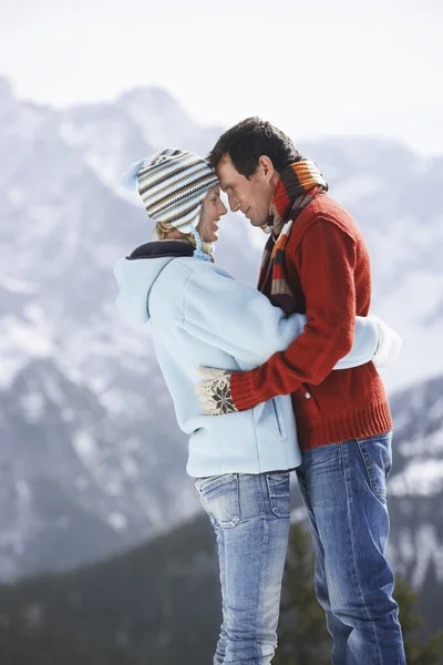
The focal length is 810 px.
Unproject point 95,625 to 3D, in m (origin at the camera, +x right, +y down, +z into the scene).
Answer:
(-11.77, 27.43, 76.19)

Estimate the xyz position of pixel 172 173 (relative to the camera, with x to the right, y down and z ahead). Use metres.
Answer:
(-0.20, -0.66, 3.36)

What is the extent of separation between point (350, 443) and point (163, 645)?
266 ft

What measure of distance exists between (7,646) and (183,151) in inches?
2732

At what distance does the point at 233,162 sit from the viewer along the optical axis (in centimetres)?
336

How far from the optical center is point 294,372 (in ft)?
9.86

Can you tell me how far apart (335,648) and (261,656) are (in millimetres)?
535

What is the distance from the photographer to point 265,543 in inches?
123

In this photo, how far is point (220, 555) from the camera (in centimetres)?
328

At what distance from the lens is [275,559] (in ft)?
10.4

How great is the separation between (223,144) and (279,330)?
848 mm

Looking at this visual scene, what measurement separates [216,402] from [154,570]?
7983cm

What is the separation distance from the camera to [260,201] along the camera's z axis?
11.3ft

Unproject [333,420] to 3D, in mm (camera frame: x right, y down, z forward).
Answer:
(438, 343, 3170)

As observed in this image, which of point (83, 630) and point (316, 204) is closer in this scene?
point (316, 204)

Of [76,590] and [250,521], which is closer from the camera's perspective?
[250,521]

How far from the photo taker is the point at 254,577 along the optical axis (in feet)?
10.2

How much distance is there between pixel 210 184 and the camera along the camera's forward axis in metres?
3.36

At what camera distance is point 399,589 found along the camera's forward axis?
15.4m

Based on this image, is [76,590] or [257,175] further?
[76,590]

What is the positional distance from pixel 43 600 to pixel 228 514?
256 feet
